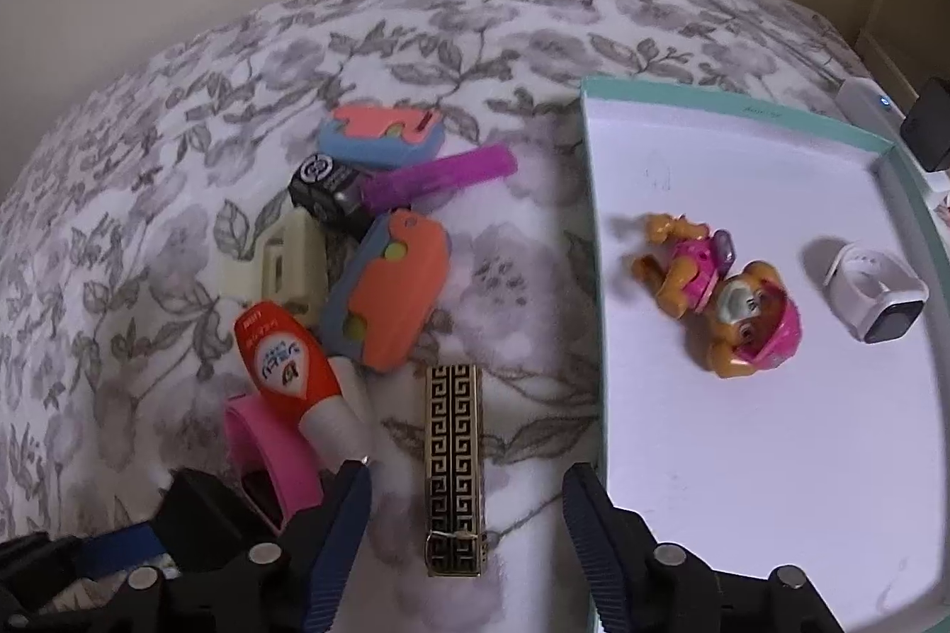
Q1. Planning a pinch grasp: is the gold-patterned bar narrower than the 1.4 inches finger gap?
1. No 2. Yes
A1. 2

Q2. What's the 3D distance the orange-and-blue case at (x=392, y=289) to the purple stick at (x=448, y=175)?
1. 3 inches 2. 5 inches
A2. 1

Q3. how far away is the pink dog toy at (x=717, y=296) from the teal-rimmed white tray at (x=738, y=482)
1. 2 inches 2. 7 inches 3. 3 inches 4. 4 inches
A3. 3

